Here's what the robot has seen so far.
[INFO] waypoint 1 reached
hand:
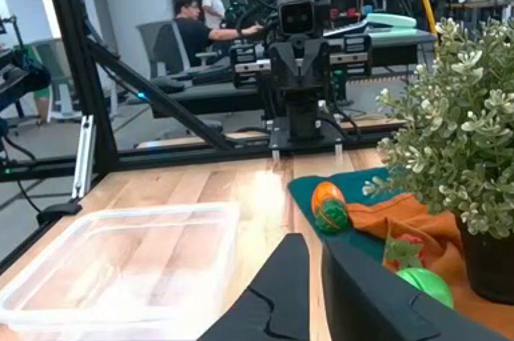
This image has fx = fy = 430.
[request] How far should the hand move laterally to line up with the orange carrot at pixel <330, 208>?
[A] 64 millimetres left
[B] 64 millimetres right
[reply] B
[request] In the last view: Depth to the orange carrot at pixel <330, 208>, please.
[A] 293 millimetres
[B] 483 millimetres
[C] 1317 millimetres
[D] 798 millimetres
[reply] B
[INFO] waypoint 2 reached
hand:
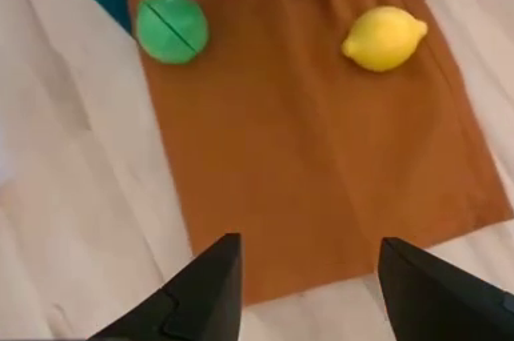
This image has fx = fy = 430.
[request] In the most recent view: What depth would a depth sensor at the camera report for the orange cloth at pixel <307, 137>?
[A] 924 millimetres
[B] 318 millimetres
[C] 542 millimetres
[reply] B
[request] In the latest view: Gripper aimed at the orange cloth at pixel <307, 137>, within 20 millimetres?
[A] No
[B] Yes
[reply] A
